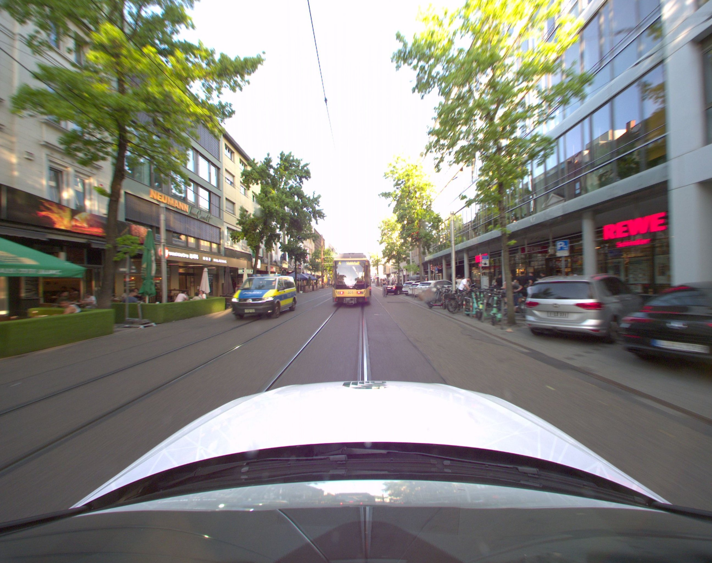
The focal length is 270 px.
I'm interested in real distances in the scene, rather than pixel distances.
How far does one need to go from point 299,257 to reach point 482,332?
36.5m

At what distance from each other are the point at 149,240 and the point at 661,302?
17399mm

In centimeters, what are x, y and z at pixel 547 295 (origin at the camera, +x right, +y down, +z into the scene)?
(480, 39, 687)

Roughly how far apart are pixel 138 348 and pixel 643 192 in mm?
15536

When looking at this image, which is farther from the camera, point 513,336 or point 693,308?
point 513,336

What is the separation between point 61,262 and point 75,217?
526 cm

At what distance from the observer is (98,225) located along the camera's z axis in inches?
467

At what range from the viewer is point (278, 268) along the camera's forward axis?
1445 inches

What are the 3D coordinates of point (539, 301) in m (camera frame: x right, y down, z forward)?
(4.66, 0.56, 6.96)

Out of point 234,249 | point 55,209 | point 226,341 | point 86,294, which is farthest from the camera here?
point 234,249

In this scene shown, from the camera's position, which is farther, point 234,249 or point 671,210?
point 234,249

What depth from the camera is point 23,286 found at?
35.5ft

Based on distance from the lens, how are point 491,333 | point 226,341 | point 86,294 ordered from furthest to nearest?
point 86,294
point 491,333
point 226,341

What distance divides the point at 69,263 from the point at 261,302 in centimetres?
580

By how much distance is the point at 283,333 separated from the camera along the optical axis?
8.09 meters

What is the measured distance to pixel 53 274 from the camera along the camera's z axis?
709 cm

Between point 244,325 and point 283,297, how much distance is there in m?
2.92

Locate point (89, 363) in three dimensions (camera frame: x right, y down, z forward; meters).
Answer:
(-5.67, 1.72, 5.57)

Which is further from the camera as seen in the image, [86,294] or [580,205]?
[86,294]

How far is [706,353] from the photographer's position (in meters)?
3.88

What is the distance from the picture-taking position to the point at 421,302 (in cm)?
1968

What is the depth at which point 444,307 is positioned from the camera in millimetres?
15064

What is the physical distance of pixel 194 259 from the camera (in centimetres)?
1823
